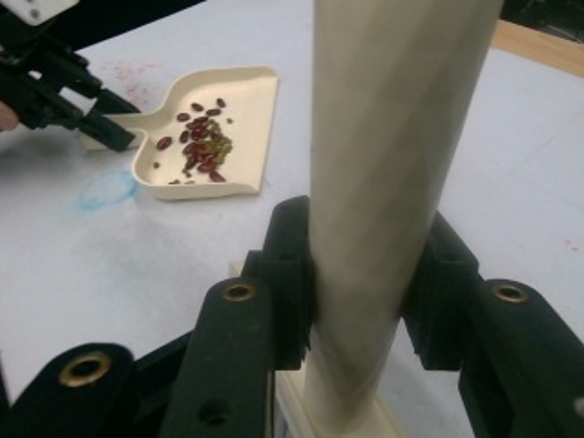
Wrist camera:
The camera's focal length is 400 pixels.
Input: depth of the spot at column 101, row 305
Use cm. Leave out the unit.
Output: 26.6
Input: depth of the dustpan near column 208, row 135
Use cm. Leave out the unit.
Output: 37.0
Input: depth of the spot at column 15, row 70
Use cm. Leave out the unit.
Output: 31.2
